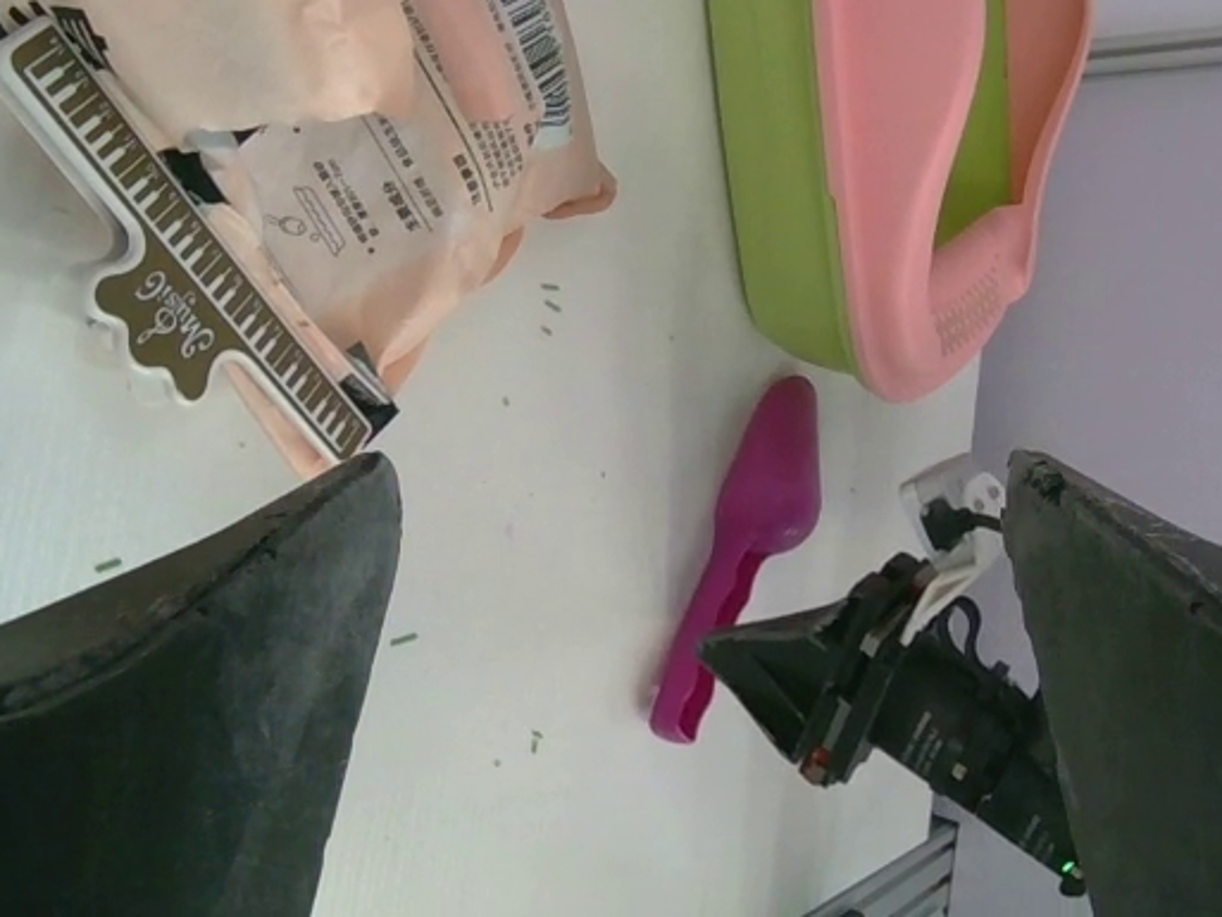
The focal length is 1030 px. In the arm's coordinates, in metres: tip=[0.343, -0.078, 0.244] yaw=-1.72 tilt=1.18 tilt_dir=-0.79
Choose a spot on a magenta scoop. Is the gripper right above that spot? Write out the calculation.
Magenta scoop: at (770, 494)
Spot straight below the gripper: (6, 397)
Error right in the image ≈ 0.376 m
Error up in the image ≈ -0.085 m
Image right, in the arm's axes = (cos(yaw), sin(yaw)) = (cos(-1.72), sin(-1.72)) = (-0.149, -0.989)
Image up, in the arm's axes = (-sin(yaw), cos(yaw)) = (0.989, -0.149)
Move = error right * image right + error up * image up = 0.376 * (-0.149, -0.989) + (-0.085) * (0.989, -0.149) = (-0.140, -0.359) m
Target = tip + move = (0.343, -0.078) + (-0.140, -0.359) = (0.203, -0.437) m
Distance to move = sqrt((-0.140)^2 + (-0.359)^2) = 0.385 m
Lined up (within 0.02 m)? 0.385 >= 0.02, so no
